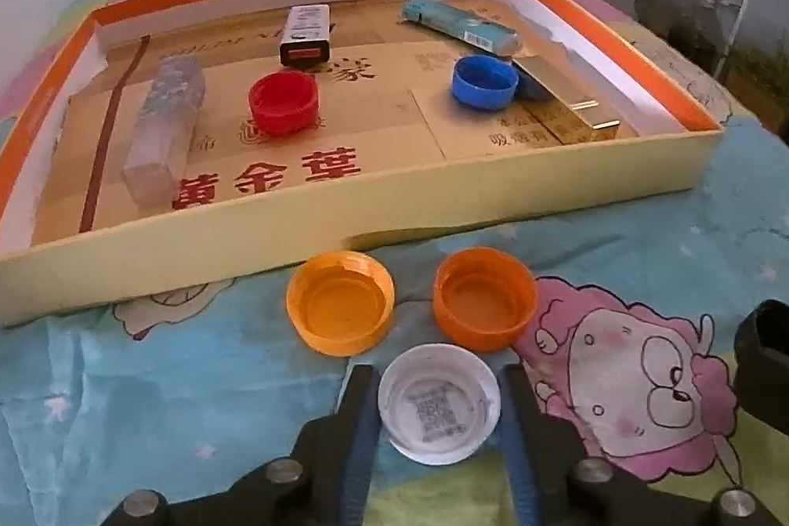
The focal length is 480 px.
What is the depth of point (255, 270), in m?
0.144
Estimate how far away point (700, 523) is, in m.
0.065
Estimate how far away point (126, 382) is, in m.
0.115
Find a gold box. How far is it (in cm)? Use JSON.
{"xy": [572, 96], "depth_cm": 20.1}
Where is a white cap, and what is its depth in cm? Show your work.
Position in the image: (438, 414)
Edge pixels: (439, 342), (439, 466)
Span in the image = 466 - 342 = 124 px
Real span ≈ 3.2 cm
Distance from the camera = focal length · real span / span in the image = 480 · 3.2 / 124 = 12.4 cm
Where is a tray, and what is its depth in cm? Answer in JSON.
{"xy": [320, 230], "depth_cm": 14.2}
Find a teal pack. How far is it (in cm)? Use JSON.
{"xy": [459, 25], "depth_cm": 25.2}
